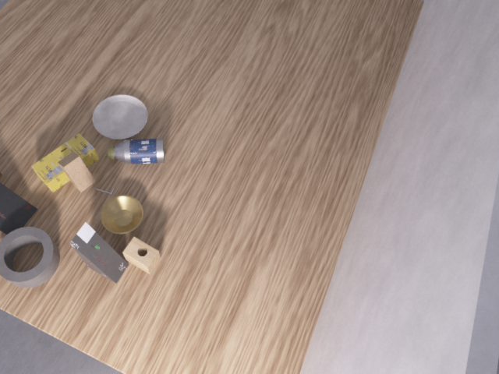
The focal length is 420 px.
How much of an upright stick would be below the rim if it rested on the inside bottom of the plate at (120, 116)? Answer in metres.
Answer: 0.010 metres
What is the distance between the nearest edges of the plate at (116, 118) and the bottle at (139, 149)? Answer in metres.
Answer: 0.023 metres
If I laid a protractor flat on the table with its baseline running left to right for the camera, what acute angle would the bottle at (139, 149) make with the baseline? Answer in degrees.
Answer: 6°
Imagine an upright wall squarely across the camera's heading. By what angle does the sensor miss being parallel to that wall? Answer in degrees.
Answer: 62°
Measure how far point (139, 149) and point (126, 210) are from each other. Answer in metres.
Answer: 0.140 metres
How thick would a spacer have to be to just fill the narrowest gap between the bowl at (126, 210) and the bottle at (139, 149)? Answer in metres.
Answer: 0.080 metres
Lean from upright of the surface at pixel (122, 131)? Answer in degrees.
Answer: 90°
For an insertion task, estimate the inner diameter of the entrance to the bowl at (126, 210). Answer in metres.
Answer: 0.085 metres
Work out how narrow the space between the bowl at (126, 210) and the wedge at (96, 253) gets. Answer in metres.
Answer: 0.035 metres
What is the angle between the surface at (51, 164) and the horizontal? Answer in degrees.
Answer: 0°
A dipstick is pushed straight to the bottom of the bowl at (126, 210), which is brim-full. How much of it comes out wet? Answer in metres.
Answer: 0.020 metres
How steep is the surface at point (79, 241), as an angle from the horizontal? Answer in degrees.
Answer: 65°
